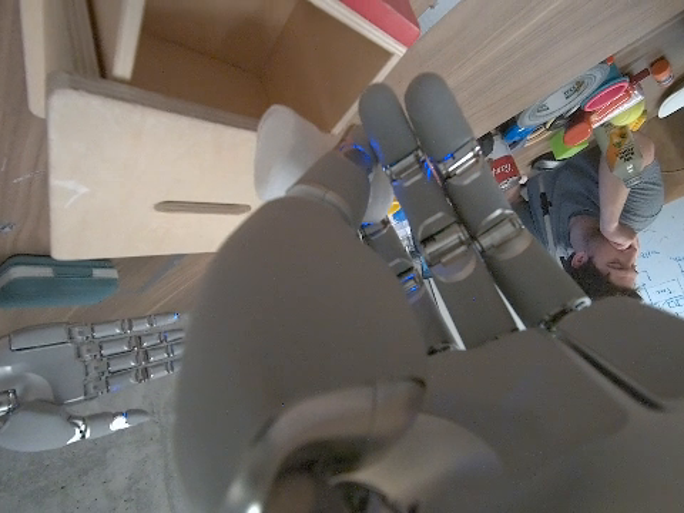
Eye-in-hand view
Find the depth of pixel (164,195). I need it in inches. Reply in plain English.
The distance from the camera to pixel (164,195) is 7.2 in.
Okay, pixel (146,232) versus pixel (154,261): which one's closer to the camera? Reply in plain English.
Between pixel (146,232) and pixel (154,261), the one that comes first in depth is pixel (146,232).
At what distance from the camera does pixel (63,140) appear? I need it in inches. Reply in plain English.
Looking through the camera, pixel (63,140) is about 5.1 in away.
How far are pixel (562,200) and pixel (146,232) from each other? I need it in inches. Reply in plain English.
distance from pixel (562,200) to pixel (146,232) is roughly 53.9 in
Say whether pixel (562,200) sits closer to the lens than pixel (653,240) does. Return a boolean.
True
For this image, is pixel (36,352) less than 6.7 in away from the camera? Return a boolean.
False
